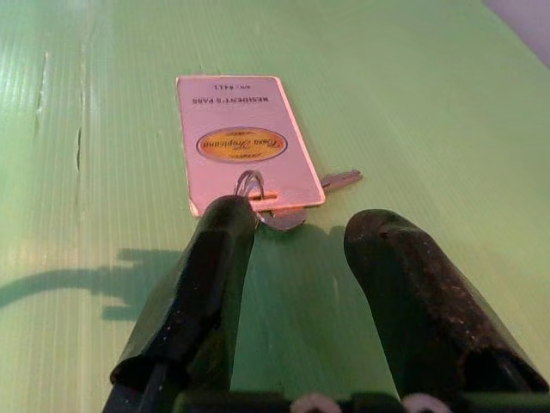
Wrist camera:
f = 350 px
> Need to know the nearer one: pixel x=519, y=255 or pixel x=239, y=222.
Pixel x=239, y=222, I think.
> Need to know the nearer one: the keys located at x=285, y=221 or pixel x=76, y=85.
The keys located at x=285, y=221, I think.
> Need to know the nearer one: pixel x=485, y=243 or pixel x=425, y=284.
Pixel x=425, y=284, I think.
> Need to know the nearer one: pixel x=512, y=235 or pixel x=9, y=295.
Pixel x=9, y=295, I think.
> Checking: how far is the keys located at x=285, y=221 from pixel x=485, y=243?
Just about 8.5 centimetres.
